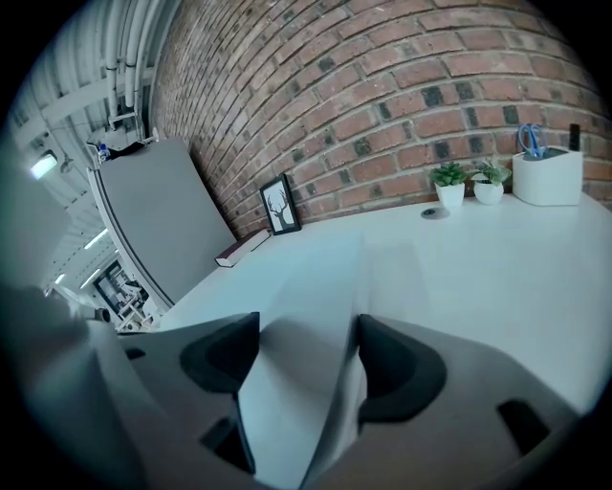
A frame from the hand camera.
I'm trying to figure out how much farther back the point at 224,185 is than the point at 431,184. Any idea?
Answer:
About 44.8 cm.
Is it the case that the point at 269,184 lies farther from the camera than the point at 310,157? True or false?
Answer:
True.
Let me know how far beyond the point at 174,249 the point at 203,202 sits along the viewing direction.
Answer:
About 12.8 cm.
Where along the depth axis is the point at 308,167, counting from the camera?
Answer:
About 41.6 cm.
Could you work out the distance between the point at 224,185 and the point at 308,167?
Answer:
About 56.5 cm.
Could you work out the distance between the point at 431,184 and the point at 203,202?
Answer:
About 98.9 cm.
